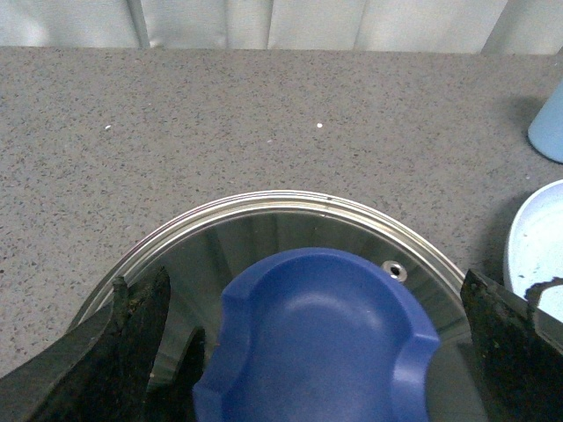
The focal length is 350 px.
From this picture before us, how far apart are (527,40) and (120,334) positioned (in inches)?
21.48

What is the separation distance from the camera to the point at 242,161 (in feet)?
0.944

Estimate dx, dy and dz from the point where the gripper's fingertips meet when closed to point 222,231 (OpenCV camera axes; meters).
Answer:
(-0.036, -0.012, 0.052)

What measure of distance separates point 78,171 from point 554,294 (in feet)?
1.166

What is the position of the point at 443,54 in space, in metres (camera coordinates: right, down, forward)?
(0.193, -0.193, 0.412)

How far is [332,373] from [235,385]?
24 millimetres

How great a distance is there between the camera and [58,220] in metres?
0.243

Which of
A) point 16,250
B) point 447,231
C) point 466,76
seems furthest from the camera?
point 466,76

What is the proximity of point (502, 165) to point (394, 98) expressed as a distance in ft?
0.392

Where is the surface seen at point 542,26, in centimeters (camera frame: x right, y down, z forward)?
(31.1, -22.6, 41.5)

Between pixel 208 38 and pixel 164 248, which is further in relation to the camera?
pixel 208 38

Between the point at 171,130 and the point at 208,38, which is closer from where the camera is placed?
the point at 171,130

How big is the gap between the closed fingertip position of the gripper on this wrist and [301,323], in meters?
0.017

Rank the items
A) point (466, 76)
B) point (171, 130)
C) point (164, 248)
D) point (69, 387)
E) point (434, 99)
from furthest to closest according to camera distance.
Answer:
point (466, 76) → point (434, 99) → point (171, 130) → point (164, 248) → point (69, 387)

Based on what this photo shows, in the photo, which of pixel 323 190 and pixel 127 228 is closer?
pixel 127 228

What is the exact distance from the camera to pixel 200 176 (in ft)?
0.902

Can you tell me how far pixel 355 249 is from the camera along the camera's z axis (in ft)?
0.519

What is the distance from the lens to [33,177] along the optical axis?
0.261 m

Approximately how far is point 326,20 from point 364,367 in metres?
0.370

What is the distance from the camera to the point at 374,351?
8.6cm

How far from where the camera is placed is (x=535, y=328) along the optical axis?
75 mm

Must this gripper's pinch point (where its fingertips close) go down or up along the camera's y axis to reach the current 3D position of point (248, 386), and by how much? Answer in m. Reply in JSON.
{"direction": "down", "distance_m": 0.020}

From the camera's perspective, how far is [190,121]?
0.309m

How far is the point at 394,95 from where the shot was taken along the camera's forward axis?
0.358m

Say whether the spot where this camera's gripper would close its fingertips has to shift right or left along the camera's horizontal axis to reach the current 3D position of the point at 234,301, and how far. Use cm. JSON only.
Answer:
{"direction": "left", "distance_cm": 2.1}

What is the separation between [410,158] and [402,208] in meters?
0.059

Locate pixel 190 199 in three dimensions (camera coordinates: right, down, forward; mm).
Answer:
(-68, -13, 262)
